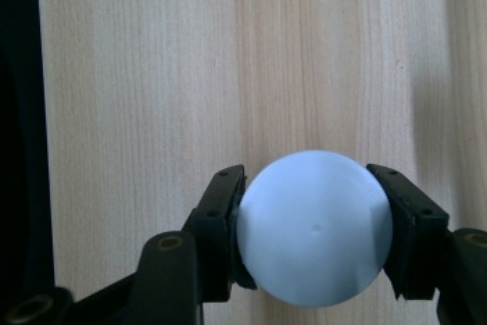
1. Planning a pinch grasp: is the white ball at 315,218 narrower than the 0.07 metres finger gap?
yes
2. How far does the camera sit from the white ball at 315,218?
Its depth is about 0.077 metres.
